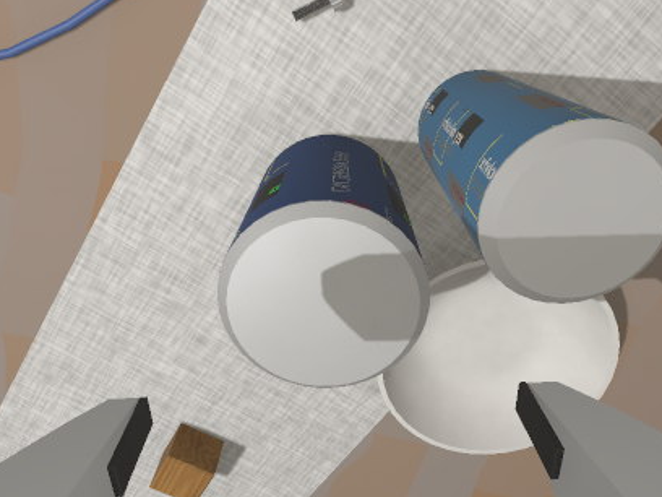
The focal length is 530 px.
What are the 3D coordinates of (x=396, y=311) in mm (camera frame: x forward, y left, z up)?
(179, -22, -21)

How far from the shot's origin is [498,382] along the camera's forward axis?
31.9cm

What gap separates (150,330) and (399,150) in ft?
0.59

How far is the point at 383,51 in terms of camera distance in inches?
9.82

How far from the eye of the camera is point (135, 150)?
0.27 meters

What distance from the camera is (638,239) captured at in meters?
0.14

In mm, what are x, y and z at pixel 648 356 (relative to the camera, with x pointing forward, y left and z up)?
(316, -191, -65)

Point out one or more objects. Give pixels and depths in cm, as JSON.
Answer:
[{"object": "block", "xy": [187, 465], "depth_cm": 31.7}, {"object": "bolt", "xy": [322, 2], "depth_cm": 23.4}, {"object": "bowl", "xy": [490, 359], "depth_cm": 31.3}, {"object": "can", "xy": [325, 268], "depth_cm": 17.3}]

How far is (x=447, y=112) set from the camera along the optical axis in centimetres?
21.1

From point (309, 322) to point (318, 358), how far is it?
0.01 m

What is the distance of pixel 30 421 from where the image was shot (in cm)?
34.4

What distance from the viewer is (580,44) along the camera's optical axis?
247 mm

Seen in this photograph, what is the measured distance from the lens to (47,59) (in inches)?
9.99

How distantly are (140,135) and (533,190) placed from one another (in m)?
0.20
